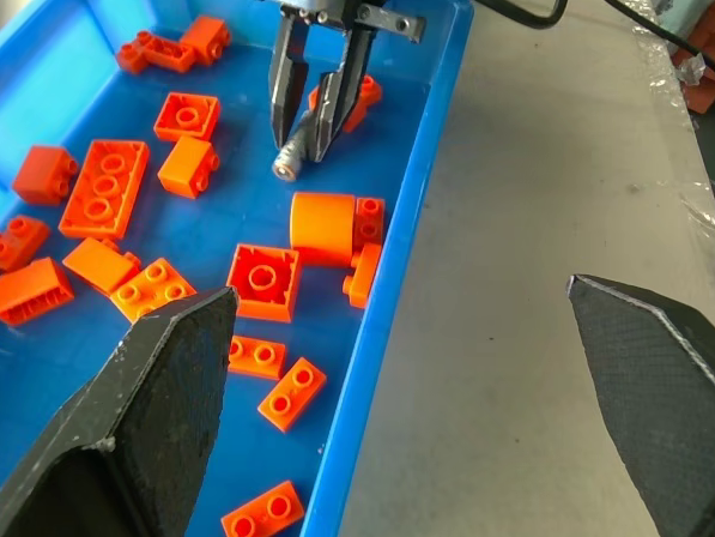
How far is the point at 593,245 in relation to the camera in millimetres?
268

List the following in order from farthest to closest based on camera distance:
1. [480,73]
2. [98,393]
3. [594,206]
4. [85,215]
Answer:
1. [480,73]
2. [594,206]
3. [85,215]
4. [98,393]

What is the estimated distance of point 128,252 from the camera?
0.236m

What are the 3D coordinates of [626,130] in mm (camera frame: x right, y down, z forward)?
(179, -92, 312)

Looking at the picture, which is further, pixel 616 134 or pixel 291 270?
pixel 616 134

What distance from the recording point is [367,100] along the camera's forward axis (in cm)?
29.4

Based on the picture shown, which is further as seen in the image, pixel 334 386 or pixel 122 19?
pixel 122 19

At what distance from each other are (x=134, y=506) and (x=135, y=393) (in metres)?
0.015

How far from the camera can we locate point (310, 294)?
0.236 meters

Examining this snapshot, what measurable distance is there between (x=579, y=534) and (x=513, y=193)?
7.07 inches

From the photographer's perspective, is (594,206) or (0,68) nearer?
(0,68)

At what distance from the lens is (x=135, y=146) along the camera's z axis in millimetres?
265

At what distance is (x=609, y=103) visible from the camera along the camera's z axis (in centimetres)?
32.3

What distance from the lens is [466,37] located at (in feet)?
0.862

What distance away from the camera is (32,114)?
0.259m

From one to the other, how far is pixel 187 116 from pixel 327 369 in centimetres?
17.4

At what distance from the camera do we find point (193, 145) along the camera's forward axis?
0.861ft

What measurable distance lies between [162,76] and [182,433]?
30.0cm

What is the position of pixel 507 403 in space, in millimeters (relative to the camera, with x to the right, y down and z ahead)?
(71, 64, 223)

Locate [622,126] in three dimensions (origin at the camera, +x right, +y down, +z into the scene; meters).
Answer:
(0.176, -0.095, 0.313)

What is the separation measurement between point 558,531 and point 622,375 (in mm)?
154

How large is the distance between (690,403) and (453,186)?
0.227 m

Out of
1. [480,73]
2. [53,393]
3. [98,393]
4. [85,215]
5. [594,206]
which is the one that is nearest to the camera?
[98,393]
